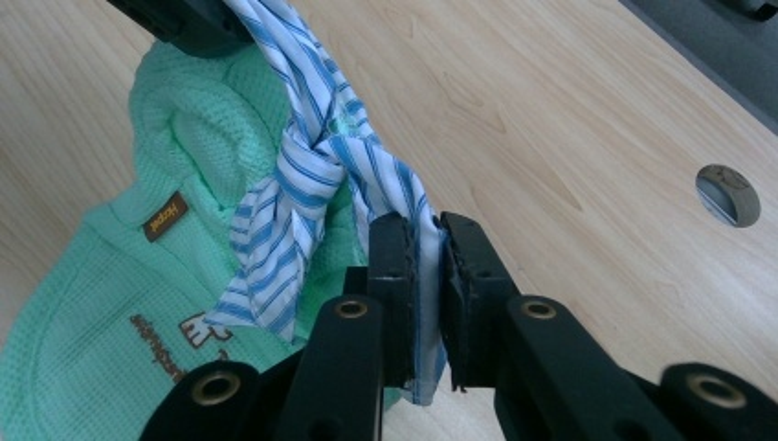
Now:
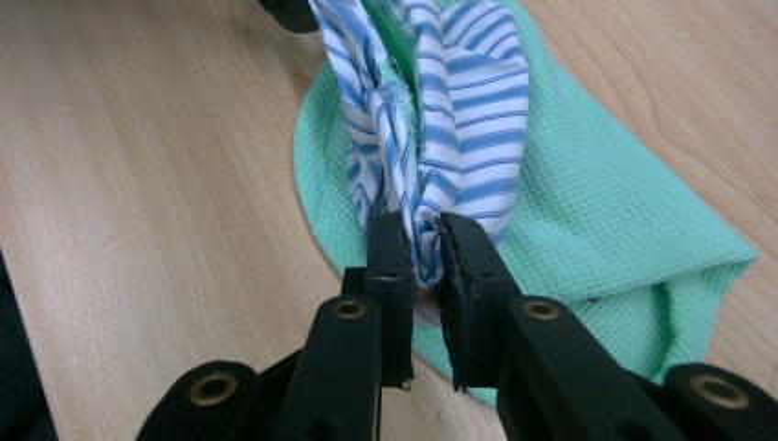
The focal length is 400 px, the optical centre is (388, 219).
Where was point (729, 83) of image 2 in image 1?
hidden
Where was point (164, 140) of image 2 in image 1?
out of view
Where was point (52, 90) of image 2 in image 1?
out of view
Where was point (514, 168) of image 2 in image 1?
hidden
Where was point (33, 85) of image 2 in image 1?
out of view
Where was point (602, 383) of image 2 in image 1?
on the gripper
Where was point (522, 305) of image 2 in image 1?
on the gripper
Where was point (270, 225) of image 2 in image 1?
out of view
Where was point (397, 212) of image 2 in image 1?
on the gripper
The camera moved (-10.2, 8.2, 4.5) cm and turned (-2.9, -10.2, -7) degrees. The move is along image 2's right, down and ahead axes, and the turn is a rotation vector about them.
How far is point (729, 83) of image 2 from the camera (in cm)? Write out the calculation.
Match in image 1: hidden, so can't triangulate
Estimated depth ≈ 17.8 cm
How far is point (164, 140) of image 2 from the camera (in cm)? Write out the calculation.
Match in image 1: out of view, so can't triangulate
Estimated depth ≈ 16.3 cm
